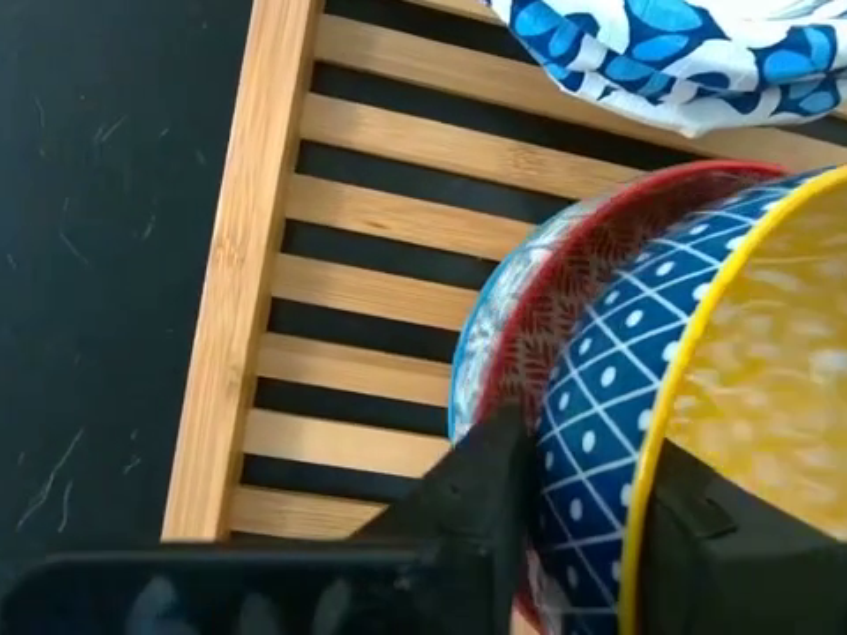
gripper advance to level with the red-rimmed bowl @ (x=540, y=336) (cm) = 0.9
